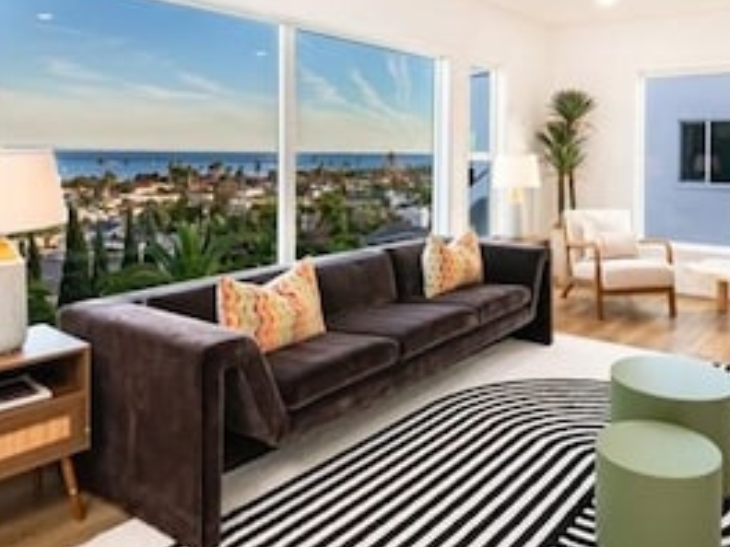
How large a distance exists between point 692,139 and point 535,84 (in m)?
1.65

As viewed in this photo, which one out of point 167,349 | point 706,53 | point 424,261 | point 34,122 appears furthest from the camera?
point 706,53

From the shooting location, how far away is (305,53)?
405 cm

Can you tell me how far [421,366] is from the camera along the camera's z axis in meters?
3.41

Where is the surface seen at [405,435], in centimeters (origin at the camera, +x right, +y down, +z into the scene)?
(23, 72, 317)

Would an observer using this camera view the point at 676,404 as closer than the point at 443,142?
Yes

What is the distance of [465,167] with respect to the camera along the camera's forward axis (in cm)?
531

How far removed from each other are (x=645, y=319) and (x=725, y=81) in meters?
2.48

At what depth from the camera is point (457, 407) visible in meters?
3.45

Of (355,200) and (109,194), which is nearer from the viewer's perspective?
(109,194)

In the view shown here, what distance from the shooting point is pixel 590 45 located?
19.4 ft

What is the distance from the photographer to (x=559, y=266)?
19.4 ft

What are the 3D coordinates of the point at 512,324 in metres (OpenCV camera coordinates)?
(1.00, 0.30, 4.13)

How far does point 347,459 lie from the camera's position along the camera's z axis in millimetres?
2969

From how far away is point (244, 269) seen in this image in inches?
157

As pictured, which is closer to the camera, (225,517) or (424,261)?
(225,517)

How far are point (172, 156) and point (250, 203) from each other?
56cm

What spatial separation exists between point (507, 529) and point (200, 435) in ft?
3.65

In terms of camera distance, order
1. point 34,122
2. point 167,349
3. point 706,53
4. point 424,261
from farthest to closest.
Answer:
1. point 706,53
2. point 424,261
3. point 34,122
4. point 167,349

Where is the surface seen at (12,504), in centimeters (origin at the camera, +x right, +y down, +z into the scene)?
(-128, 82, 285)

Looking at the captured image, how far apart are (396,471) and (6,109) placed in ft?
7.53

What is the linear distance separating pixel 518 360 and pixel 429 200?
1684 millimetres

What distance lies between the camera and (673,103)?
5.74 m
